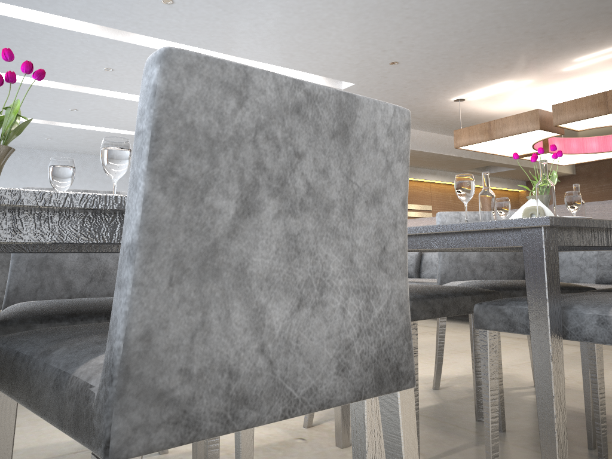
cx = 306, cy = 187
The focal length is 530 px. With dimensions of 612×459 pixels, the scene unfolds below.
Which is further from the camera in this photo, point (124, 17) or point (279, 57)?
point (279, 57)

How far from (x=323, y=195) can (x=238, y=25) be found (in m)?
4.07

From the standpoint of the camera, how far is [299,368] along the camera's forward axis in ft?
1.94

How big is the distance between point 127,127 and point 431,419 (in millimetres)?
6859

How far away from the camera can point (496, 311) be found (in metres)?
1.25

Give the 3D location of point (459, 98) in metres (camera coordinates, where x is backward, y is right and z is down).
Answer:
(-6.50, 1.89, -1.10)

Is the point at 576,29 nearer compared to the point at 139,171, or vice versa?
the point at 139,171

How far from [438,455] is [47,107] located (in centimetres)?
661

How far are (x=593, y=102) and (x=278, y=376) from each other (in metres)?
5.47

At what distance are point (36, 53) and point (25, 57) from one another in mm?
164

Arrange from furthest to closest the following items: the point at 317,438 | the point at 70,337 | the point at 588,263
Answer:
the point at 588,263, the point at 317,438, the point at 70,337

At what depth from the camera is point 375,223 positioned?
68 centimetres

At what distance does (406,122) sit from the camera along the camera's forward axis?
718 mm

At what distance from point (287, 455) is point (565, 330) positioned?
86 cm

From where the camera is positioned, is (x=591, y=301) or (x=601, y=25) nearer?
(x=591, y=301)

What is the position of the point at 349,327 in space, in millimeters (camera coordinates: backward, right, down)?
(-647, 54, 171)

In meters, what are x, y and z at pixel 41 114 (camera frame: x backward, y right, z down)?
(-7.01, -3.51, -0.97)

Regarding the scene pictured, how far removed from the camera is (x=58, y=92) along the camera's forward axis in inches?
240

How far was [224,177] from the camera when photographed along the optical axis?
21.3 inches

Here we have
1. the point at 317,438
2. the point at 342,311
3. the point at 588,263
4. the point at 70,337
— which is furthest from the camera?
the point at 588,263

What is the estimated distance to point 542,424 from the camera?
105 centimetres

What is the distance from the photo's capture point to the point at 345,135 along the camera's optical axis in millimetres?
647

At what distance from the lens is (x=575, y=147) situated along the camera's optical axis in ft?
22.9
